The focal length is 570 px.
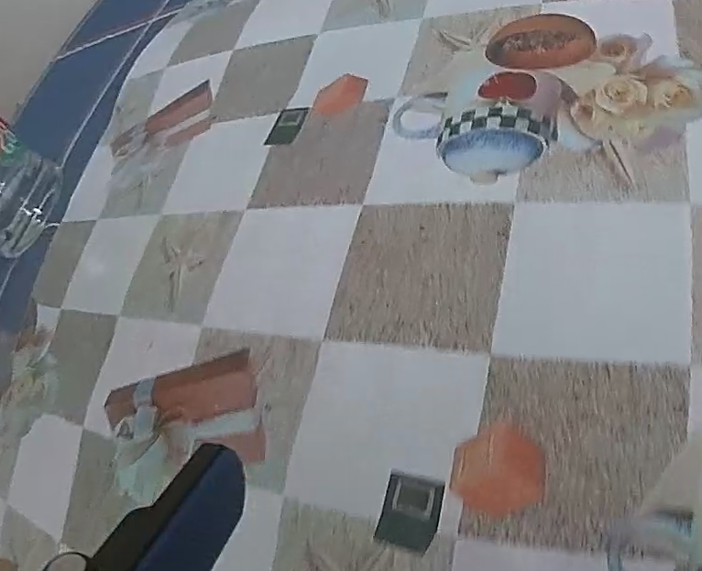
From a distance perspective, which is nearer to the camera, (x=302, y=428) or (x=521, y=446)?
(x=521, y=446)

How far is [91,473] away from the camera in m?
0.250

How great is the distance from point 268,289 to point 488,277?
98mm

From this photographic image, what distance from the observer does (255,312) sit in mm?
243

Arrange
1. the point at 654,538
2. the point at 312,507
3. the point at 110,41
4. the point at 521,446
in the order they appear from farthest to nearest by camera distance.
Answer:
1. the point at 110,41
2. the point at 312,507
3. the point at 521,446
4. the point at 654,538

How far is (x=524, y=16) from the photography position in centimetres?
25.2

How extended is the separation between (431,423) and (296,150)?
158 millimetres

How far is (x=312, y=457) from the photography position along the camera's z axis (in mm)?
199

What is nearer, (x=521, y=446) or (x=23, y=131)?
(x=521, y=446)

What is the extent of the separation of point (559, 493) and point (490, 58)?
0.651 ft

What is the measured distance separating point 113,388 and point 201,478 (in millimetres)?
196

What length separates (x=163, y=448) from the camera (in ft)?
0.767

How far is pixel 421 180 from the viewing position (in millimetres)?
234

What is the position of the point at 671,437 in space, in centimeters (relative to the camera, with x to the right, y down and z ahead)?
(9.4, 4.7, 14.5)

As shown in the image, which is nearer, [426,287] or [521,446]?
[521,446]

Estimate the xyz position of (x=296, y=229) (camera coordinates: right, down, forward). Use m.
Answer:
(-0.025, -0.025, 0.254)

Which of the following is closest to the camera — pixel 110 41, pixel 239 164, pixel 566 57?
pixel 566 57

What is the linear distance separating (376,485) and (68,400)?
0.193 meters

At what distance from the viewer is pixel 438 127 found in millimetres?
243

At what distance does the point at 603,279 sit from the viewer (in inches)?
7.02

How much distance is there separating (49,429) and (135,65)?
0.282m

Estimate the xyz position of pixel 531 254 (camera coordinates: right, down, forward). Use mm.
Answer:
(65, -11, 196)

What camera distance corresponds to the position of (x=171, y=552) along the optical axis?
8.2 cm
